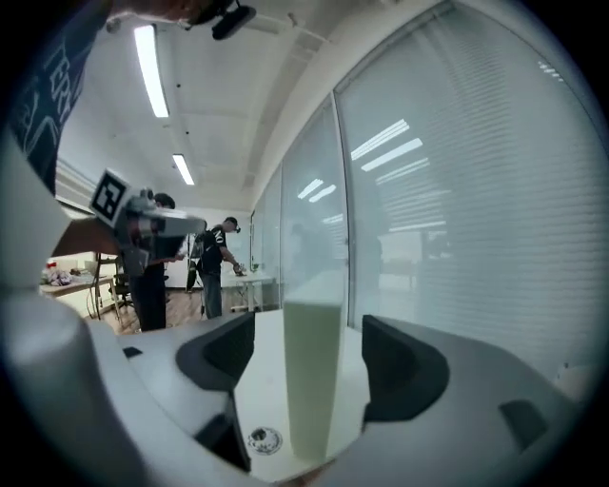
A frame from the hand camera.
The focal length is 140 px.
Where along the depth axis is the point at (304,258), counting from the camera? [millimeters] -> 1185
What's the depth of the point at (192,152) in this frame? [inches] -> 96.8
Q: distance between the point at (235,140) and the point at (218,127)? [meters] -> 0.455
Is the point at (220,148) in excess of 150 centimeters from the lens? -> yes
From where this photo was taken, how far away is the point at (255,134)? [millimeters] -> 2389
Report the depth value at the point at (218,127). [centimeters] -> 203.7
